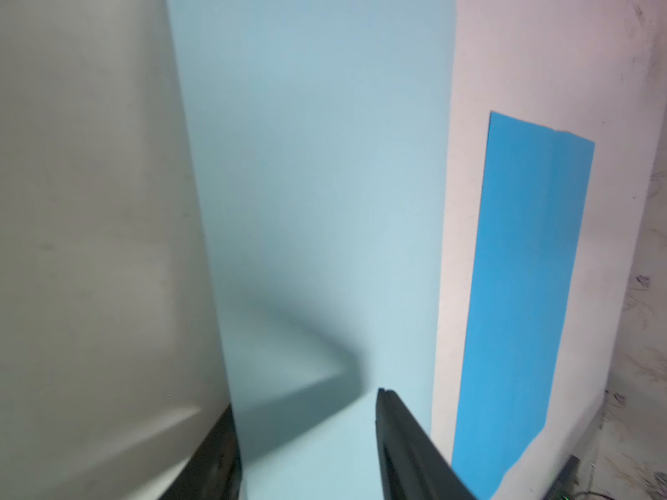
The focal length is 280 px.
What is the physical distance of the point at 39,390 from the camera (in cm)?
6.2

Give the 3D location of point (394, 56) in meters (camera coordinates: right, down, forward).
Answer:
(0.020, -0.062, 0.096)

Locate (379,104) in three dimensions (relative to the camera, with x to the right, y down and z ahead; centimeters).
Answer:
(1.5, -4.5, 9.4)

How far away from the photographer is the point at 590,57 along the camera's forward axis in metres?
0.238

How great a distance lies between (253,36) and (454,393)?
21.0 cm

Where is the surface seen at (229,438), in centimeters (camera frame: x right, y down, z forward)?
(-2.8, 4.8, 7.5)

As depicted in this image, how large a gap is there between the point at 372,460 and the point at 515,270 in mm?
159

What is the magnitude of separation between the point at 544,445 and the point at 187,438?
448 millimetres

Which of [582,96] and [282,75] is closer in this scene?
[282,75]

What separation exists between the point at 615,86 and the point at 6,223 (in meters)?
0.442

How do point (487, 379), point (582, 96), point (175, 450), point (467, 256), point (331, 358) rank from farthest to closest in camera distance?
point (582, 96), point (487, 379), point (467, 256), point (331, 358), point (175, 450)

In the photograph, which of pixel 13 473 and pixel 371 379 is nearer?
pixel 13 473

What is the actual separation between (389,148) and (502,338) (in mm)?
189

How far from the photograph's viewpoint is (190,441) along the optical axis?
87 mm

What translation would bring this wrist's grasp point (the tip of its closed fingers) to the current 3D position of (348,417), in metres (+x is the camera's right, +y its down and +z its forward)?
(0.012, 0.020, 0.030)

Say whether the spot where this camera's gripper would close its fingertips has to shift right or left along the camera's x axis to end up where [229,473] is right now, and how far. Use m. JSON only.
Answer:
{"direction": "left", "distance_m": 0.023}

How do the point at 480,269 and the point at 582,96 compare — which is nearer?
the point at 480,269

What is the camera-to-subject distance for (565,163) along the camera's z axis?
9.52 inches

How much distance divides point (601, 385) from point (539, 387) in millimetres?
384

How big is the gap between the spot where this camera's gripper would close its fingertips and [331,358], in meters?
0.019

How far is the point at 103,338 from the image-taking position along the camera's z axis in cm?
6.8

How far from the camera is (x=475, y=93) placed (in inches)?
5.61

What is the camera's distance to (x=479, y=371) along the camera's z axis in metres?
0.209

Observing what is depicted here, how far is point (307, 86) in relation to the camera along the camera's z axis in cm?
7.6

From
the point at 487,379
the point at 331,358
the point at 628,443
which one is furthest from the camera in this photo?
the point at 628,443

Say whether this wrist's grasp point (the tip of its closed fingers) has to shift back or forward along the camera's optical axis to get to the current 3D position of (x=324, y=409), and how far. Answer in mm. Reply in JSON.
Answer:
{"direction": "forward", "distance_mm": 20}

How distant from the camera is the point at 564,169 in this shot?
0.796 feet
